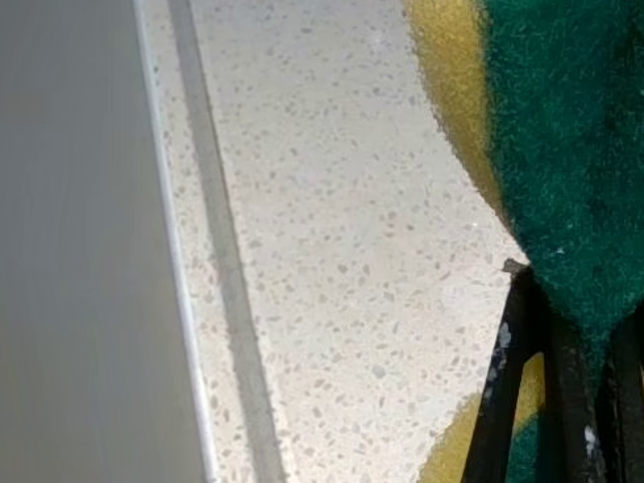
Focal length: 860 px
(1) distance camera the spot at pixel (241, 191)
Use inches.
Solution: approx. 16.1 in
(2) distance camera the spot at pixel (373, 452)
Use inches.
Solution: approx. 12.8 in
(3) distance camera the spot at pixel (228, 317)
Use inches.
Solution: approx. 13.0 in
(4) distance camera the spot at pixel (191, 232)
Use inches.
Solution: approx. 13.7 in
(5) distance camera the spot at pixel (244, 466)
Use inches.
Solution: approx. 11.4 in
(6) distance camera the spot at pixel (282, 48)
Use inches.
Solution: approx. 17.7 in
